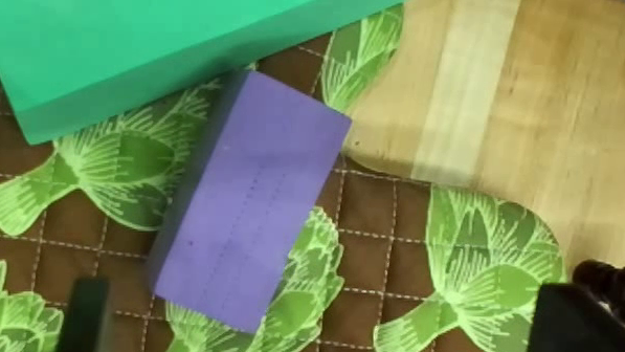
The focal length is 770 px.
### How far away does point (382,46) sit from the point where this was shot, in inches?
about 12 inches

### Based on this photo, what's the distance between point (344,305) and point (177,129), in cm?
about 9 centimeters

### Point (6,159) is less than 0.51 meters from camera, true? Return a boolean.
true

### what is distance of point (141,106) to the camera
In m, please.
about 0.27 meters

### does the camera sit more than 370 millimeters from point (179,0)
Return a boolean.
false

